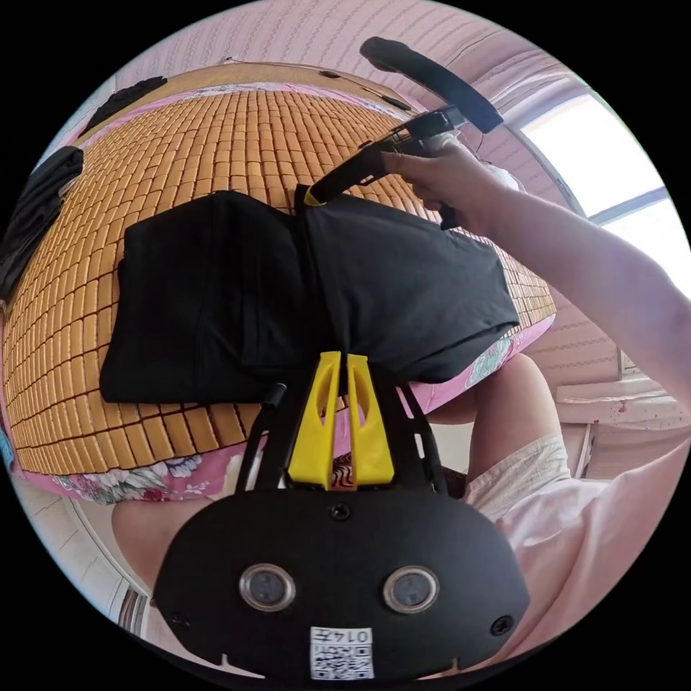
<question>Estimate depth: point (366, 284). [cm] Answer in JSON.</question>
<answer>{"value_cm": 21}</answer>
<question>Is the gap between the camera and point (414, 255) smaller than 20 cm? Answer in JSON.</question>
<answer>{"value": false}</answer>
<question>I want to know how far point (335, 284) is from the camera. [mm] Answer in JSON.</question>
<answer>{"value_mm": 192}</answer>
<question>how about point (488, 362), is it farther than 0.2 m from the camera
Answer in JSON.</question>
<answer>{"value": true}</answer>
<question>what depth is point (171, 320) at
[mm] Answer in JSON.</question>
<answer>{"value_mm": 136}</answer>
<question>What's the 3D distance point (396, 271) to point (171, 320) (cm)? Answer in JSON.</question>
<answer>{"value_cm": 24}</answer>
